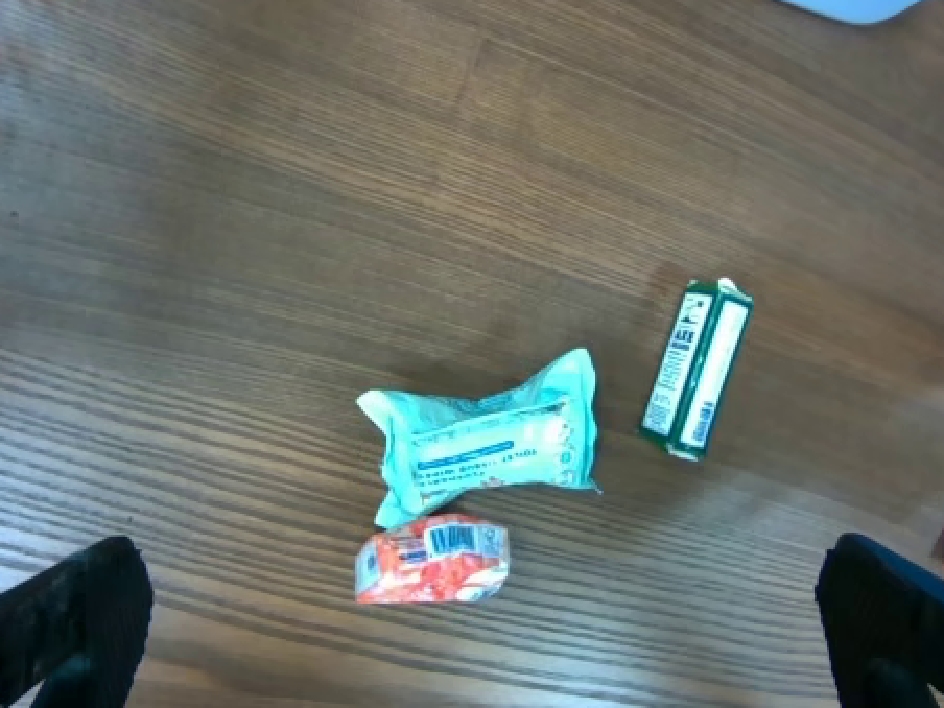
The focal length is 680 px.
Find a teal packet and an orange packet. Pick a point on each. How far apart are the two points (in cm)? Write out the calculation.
Teal packet: pixel (512, 437), depth ≈ 33.6 cm
Orange packet: pixel (437, 560), depth ≈ 33.0 cm
Offset in the image plane ≈ 7.0 cm
Depth offset = 33.6 - 33.0 = 0.6 cm
Straight-line distance = √(offset in the image plane² + depth offset²) = √(7.0² + 0.6²) = 7.0 cm
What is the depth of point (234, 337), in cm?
33.7
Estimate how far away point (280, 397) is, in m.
0.346
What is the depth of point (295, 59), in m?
0.330
